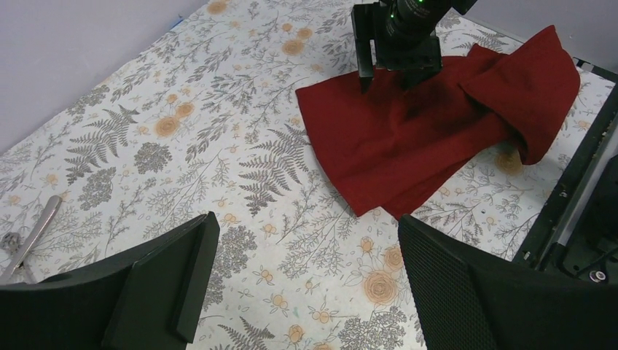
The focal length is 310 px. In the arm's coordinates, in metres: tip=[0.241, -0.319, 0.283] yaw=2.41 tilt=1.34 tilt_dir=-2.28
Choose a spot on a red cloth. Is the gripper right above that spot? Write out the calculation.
Red cloth: pixel (396, 138)
Going straight down, the gripper lands at: (321, 291)
Offset right in the picture ≈ 0.114 m
Offset up in the picture ≈ 0.215 m
Picture right, in the arm's axes = (cos(yaw), sin(yaw)) = (cos(2.41), sin(2.41)) = (-0.744, 0.668)
Picture up, in the arm's axes = (-sin(yaw), cos(yaw)) = (-0.668, -0.744)
Move = offset right × picture right + offset up × picture up = 0.114 × (-0.744, 0.668) + 0.215 × (-0.668, -0.744) = (-0.228, -0.084) m
Goal = tip + move = (0.241, -0.319) + (-0.228, -0.084) = (0.013, -0.403) m
Length of the move = √((-0.228)² + (-0.084)²) = 0.243 m
Lined up (within 0.02 m)? 0.243 ≥ 0.02, so no
